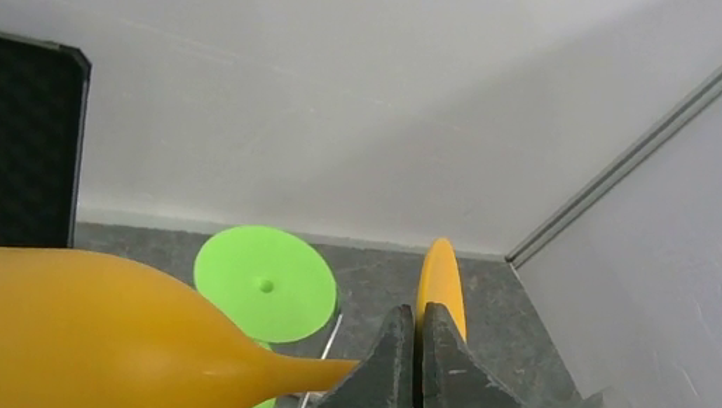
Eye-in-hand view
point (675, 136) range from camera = 963 millimeters.
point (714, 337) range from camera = 868 millimeters.
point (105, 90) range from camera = 626 millimeters.
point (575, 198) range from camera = 1079 millimeters.
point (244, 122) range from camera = 716 millimeters.
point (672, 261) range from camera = 937 millimeters.
